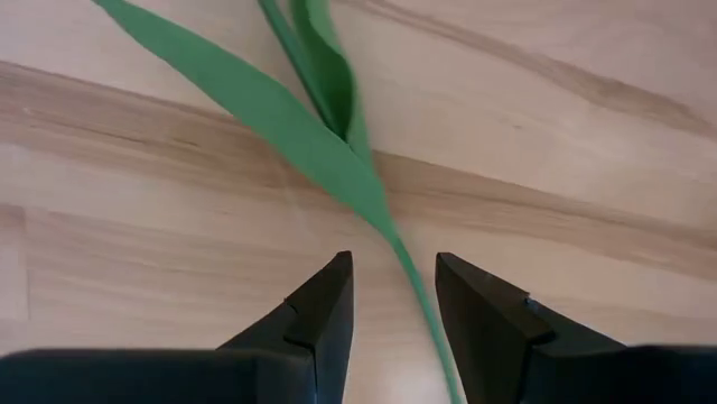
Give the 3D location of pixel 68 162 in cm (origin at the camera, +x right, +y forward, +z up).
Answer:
(-10.3, 12.7, 1.5)

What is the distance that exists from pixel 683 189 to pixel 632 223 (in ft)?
0.084

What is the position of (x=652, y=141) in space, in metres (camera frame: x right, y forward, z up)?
(0.121, 0.149, 0.026)

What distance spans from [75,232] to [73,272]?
1.8 cm

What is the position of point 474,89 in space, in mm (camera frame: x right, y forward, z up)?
(41, 132, 43)

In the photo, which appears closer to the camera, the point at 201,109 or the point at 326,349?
the point at 326,349

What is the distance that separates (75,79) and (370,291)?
133 millimetres

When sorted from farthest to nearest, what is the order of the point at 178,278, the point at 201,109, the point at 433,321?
the point at 433,321 > the point at 178,278 > the point at 201,109

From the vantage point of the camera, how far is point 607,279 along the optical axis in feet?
0.573

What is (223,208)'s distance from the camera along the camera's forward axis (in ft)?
0.456

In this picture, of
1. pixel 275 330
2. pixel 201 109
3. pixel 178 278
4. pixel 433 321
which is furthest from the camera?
pixel 433 321

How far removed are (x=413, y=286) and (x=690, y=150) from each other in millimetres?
131

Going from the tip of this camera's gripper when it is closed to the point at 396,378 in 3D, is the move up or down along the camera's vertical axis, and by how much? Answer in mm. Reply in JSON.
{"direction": "down", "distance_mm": 69}

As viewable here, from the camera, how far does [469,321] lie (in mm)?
79

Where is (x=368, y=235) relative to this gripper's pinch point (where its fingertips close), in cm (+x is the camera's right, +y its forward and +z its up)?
(-0.7, 4.1, 0.7)

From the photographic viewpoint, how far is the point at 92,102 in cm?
12.0

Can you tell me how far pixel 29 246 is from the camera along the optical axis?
13.7 cm

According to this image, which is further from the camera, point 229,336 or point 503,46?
point 229,336

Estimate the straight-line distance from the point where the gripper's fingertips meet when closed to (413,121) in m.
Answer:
0.057

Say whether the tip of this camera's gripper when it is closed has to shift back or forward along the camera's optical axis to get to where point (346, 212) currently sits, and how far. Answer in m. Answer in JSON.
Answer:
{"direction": "forward", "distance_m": 0.036}

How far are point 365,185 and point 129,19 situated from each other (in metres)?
0.094

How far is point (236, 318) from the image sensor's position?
15.9 centimetres

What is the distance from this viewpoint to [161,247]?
0.143m

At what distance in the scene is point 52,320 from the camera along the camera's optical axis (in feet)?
0.490

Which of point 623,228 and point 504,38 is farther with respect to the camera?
point 623,228

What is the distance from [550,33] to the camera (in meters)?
0.128

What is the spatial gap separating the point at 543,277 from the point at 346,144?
0.113m
